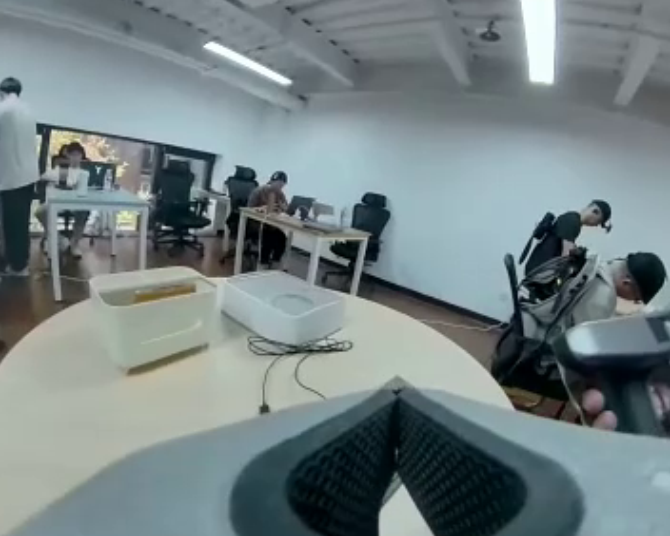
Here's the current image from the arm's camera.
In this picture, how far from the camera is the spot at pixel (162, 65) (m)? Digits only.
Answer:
3.30
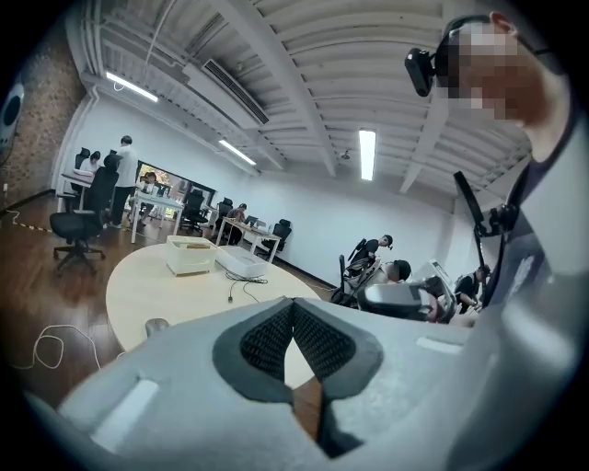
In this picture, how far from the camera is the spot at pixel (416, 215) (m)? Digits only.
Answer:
2.39
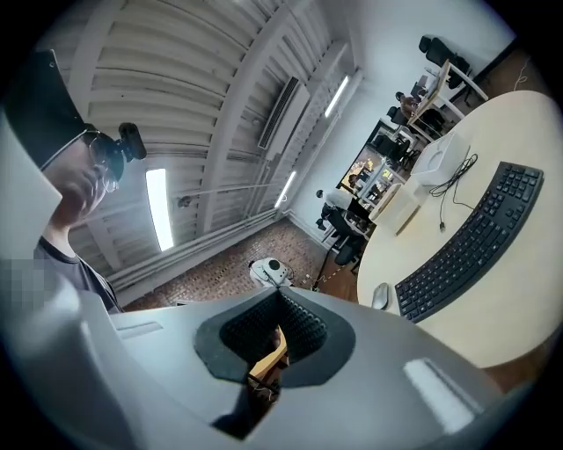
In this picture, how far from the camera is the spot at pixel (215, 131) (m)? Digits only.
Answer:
1.53
